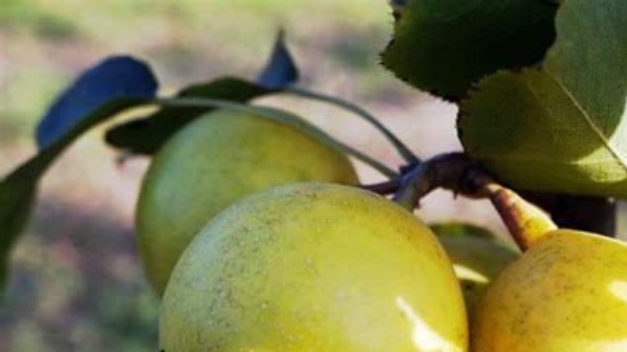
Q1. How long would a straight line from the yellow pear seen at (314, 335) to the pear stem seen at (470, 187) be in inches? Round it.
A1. approx 3 inches

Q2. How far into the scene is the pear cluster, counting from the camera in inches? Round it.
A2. 13 inches or so.

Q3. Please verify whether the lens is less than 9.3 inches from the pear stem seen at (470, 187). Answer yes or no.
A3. No.

